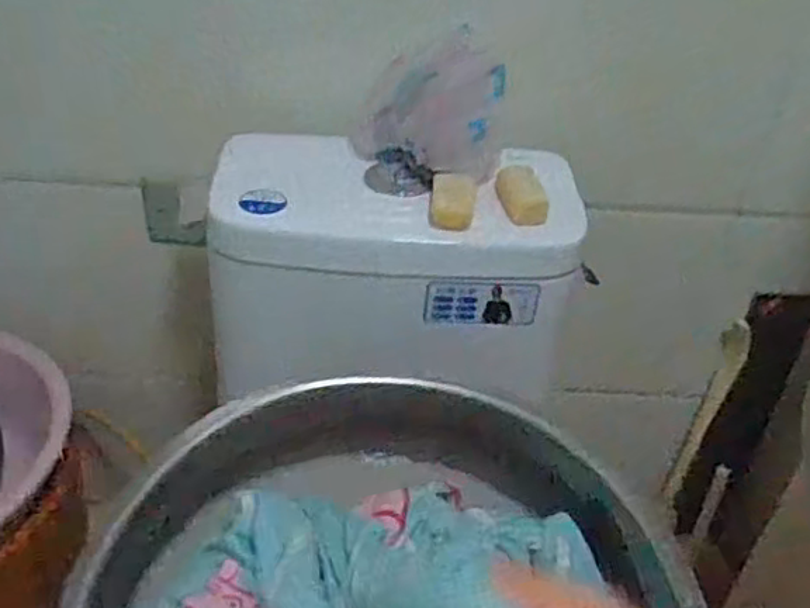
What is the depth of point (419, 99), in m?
0.78
